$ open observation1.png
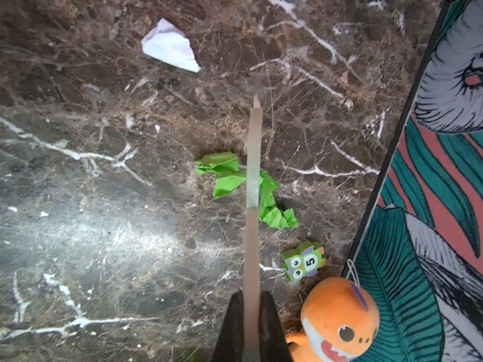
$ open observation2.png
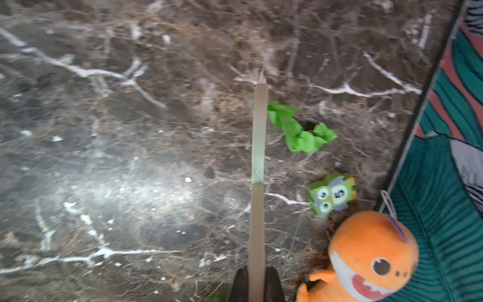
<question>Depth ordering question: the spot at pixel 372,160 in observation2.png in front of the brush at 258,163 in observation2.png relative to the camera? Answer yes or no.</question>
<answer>No</answer>
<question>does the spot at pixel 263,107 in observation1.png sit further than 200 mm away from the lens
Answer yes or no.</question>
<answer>Yes</answer>
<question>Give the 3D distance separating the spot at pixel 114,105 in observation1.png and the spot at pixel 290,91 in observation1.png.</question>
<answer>220 mm</answer>
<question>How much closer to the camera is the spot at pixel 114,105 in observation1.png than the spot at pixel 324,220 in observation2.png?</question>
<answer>88 mm</answer>
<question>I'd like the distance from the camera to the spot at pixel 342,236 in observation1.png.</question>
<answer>356 mm</answer>
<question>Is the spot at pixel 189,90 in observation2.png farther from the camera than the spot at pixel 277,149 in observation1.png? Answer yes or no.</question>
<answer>No</answer>
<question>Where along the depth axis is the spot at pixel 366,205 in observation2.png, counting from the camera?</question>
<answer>333 mm</answer>
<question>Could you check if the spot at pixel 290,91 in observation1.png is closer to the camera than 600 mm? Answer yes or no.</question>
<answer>Yes</answer>
